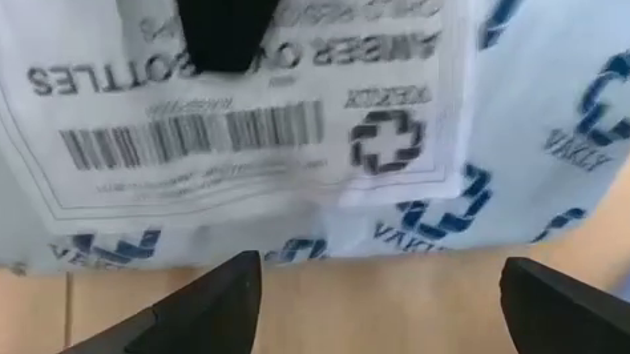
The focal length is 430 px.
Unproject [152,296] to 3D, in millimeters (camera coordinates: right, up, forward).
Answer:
(-55, -40, 147)

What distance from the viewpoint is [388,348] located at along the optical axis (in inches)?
5.47

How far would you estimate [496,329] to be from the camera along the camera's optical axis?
0.138m

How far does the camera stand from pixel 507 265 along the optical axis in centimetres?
10.0

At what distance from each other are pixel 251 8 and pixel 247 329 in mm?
65

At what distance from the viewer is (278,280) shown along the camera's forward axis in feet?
0.480

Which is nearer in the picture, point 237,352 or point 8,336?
point 237,352

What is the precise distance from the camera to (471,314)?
0.140 metres

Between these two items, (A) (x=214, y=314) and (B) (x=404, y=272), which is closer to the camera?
(A) (x=214, y=314)

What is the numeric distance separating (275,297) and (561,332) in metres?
0.091

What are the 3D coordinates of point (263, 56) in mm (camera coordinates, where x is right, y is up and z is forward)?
(-10, 23, 84)

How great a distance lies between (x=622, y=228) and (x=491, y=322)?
0.192 ft

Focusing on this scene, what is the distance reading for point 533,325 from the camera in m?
0.086

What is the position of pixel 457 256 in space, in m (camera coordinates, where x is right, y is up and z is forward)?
(0.049, -0.027, 0.144)

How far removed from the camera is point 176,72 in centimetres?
8.5

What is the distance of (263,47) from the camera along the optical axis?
0.083 m

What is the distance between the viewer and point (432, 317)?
140mm

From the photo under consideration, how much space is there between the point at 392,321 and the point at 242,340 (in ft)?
0.217

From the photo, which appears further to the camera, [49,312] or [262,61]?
[49,312]

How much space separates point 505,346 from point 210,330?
4.21 inches

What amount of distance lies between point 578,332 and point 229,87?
7.9 cm
